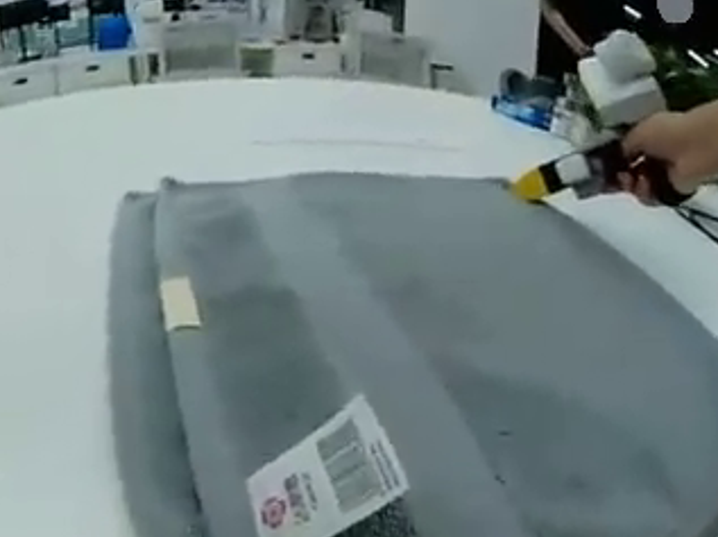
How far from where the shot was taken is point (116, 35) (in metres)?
2.791

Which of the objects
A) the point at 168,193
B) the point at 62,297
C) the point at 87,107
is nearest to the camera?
the point at 62,297

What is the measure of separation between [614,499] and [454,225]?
0.228m

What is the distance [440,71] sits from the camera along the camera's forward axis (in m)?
3.075

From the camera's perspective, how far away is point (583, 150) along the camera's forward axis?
0.377 metres

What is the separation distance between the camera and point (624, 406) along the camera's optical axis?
0.198 m

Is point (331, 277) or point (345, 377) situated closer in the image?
point (345, 377)

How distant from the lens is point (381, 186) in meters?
0.393

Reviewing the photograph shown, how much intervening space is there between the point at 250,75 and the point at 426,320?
2.769 meters

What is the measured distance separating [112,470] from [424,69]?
3093mm

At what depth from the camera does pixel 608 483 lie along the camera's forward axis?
0.513 ft

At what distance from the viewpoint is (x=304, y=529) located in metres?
0.112

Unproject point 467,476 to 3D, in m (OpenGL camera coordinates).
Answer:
(0.039, -0.066, -0.148)

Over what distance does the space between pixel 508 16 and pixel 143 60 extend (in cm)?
229.5

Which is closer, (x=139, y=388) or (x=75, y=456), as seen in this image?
(x=75, y=456)

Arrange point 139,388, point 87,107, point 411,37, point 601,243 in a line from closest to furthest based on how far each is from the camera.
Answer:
1. point 139,388
2. point 601,243
3. point 87,107
4. point 411,37

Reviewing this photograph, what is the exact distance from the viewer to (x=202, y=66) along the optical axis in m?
2.518

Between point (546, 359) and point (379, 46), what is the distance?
2898 mm

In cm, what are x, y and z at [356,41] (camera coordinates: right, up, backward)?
(6.7, 137.6, -269.8)

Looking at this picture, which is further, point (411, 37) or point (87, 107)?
point (411, 37)

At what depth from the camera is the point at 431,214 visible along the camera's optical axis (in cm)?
35.7

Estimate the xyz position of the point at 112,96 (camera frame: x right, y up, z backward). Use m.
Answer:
(-0.440, 0.356, -0.799)

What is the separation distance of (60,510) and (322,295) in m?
0.150
